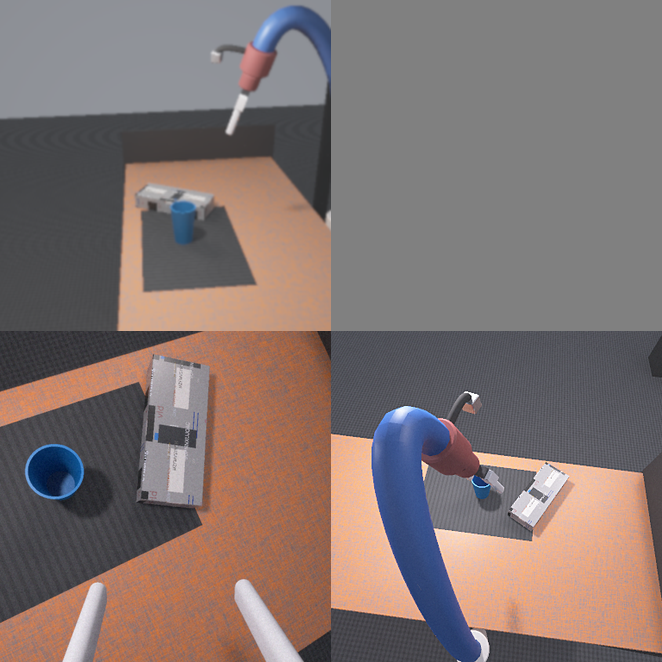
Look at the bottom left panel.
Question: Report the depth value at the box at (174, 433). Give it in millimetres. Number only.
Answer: 465

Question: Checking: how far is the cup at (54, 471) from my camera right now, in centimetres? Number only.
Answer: 44.8

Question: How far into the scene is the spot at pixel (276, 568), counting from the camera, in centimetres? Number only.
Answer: 53.3

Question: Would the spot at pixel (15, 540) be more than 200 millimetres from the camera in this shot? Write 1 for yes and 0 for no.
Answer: 1

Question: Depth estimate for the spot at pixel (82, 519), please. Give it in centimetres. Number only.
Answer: 45.6

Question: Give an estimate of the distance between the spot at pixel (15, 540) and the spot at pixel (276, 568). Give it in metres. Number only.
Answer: 0.426

